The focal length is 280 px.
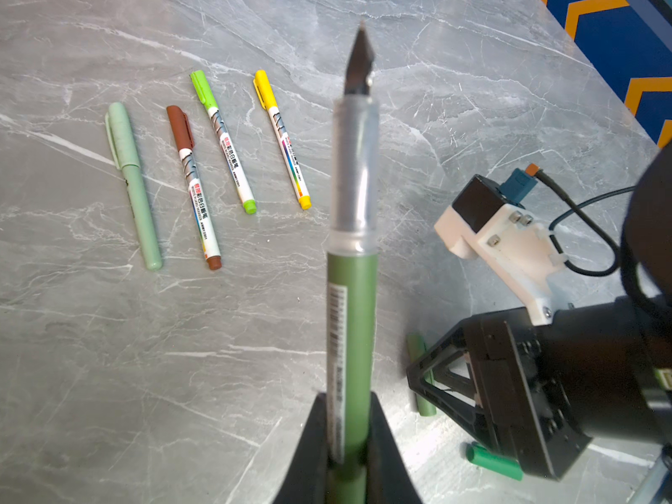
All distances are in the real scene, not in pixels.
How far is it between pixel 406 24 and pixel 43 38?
37.5cm

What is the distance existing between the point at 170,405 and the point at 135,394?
0.023 meters

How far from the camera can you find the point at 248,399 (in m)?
0.200

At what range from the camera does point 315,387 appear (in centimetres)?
21.0

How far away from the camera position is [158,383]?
7.60 inches

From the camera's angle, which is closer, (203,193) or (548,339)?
(548,339)

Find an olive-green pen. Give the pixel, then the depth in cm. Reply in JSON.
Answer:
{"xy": [353, 305], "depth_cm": 6.0}

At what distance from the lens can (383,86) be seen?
1.040ft

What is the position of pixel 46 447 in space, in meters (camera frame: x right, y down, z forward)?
(-0.168, 0.107, 0.174)

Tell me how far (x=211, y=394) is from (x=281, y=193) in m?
0.154

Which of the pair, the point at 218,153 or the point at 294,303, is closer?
the point at 294,303

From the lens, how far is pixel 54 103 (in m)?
0.236

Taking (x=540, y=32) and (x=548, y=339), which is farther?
(x=540, y=32)

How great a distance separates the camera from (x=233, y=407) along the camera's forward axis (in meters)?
0.197

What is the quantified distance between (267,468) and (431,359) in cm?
12.8

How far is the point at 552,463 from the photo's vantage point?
13.1cm

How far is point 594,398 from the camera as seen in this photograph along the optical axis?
12.6cm

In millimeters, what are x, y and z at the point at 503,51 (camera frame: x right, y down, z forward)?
(237, -265, 384)
